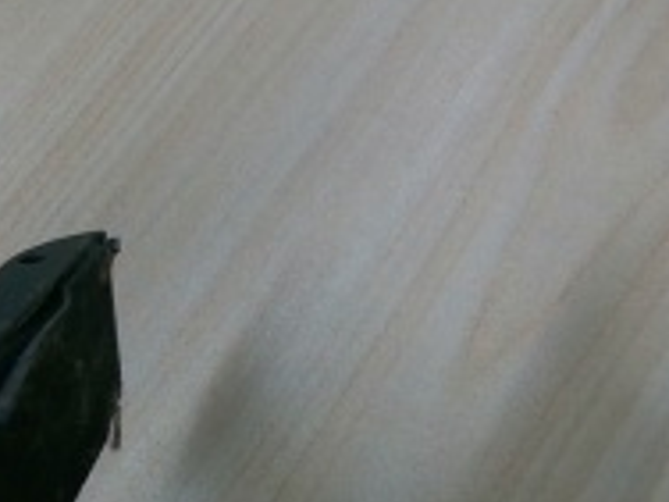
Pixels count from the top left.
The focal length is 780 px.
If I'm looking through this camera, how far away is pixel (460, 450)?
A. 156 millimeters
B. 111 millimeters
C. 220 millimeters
B
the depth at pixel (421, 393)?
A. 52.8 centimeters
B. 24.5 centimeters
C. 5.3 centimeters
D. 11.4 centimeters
D
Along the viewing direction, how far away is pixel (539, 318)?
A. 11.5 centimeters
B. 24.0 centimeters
A
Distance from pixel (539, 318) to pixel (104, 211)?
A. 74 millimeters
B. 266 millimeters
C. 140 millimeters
A
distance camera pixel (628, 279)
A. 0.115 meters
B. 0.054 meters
A
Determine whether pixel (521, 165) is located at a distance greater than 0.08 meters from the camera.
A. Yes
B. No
A
